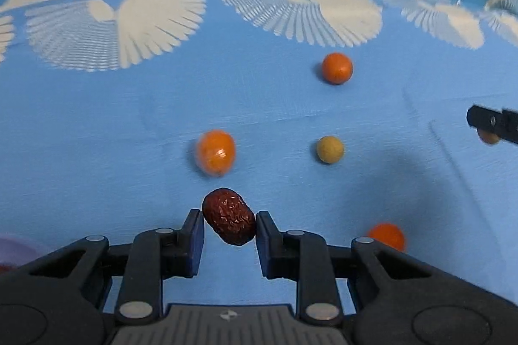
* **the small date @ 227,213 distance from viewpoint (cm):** 13.8
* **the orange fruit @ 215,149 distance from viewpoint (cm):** 27.5
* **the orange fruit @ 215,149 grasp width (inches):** 1.4
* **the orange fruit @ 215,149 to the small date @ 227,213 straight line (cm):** 14.0
